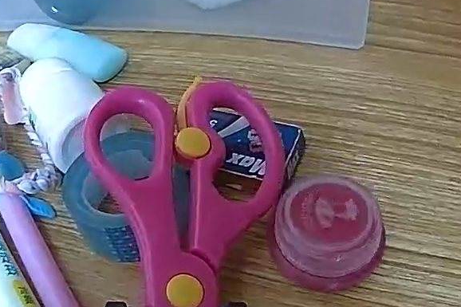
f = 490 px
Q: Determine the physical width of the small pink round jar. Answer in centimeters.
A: about 3.2 centimetres
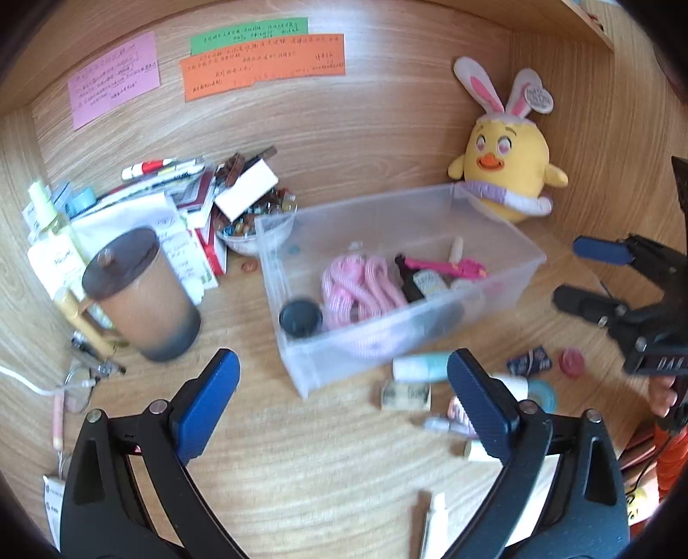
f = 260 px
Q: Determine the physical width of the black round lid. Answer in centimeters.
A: about 2.5 centimetres
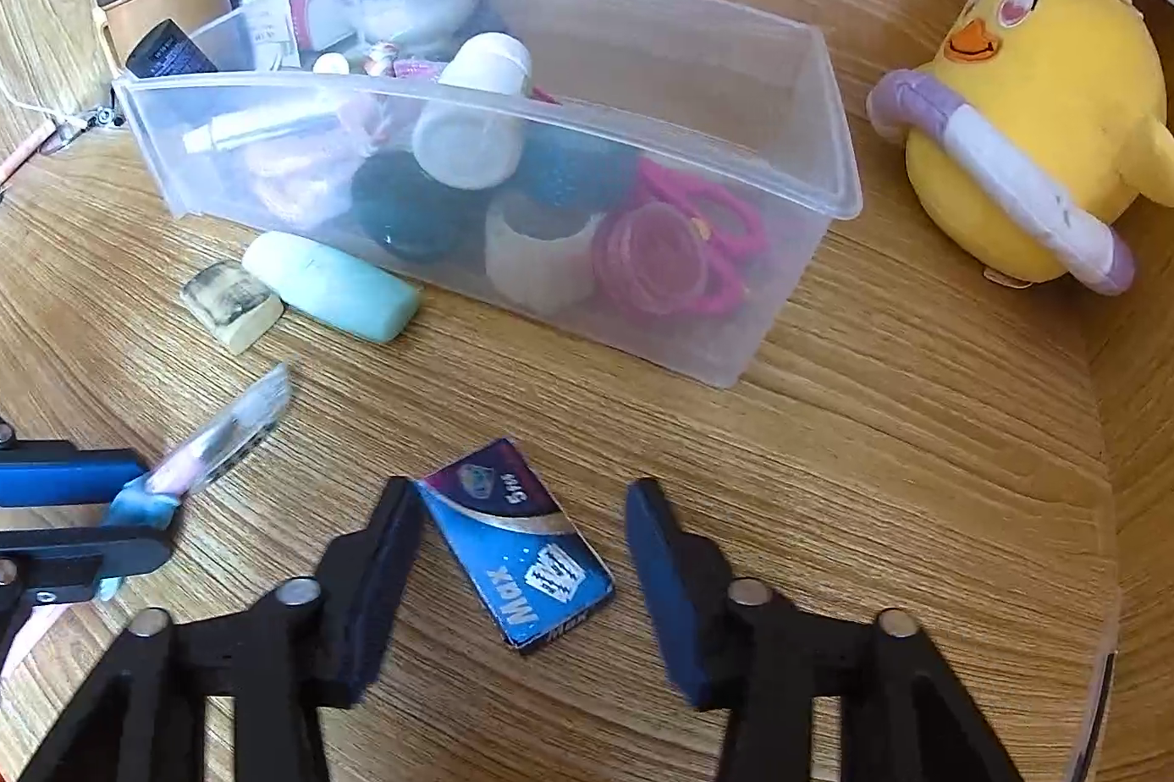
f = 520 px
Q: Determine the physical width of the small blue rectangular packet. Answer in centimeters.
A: about 2.7 centimetres
